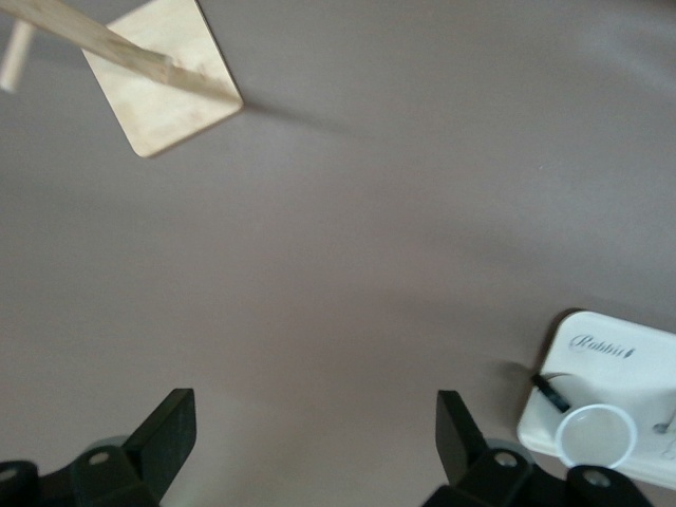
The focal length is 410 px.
Report the depth value at pixel [607, 391].
58.1 centimetres, roughly.
Report the depth value at pixel [280, 145].
54.1 centimetres, roughly.
Report the depth value at pixel [654, 330].
56.0 centimetres, roughly.
Report the depth value at pixel [329, 419].
61.4 centimetres, roughly.
Report the depth value at pixel [517, 157].
52.8 centimetres, roughly.
